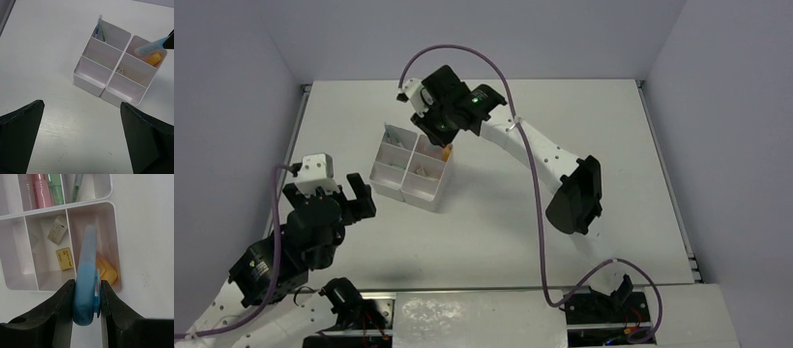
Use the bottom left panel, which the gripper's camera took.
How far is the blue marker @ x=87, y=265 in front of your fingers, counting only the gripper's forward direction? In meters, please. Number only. 0.012
